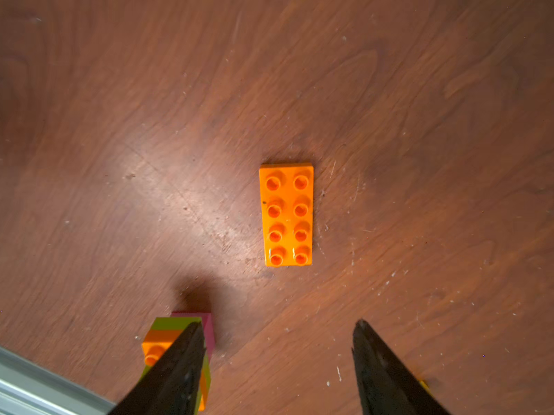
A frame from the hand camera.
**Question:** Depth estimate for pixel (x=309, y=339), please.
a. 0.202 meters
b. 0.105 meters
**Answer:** a.

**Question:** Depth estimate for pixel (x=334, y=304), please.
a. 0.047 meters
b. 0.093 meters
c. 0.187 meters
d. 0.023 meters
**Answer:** c.

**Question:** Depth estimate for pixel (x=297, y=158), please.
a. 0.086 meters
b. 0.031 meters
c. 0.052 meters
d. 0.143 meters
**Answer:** d.

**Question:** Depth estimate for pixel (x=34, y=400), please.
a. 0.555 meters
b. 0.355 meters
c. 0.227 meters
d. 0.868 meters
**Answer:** c.

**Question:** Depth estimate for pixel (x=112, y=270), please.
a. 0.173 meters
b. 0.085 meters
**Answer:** a.

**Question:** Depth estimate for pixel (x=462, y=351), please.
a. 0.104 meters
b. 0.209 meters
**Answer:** b.

